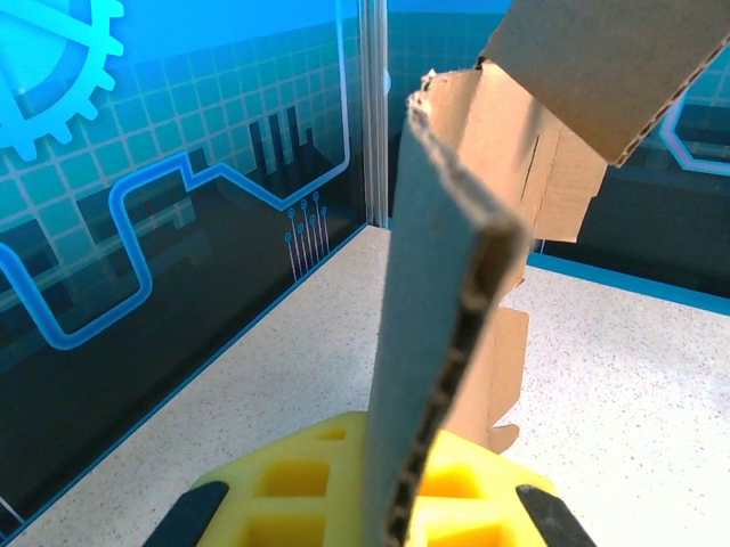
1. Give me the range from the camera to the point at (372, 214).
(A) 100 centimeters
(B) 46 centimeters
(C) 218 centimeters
(A) 100 centimeters
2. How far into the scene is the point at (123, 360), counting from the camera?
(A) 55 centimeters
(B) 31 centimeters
(A) 55 centimeters
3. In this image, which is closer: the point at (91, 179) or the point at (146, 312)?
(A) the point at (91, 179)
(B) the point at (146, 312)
(A) the point at (91, 179)
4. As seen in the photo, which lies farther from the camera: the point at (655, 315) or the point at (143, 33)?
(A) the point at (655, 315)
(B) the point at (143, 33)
(A) the point at (655, 315)
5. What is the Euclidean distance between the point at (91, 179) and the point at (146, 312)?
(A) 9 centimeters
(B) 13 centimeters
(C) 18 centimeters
(C) 18 centimeters
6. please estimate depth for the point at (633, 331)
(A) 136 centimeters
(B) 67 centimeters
(B) 67 centimeters
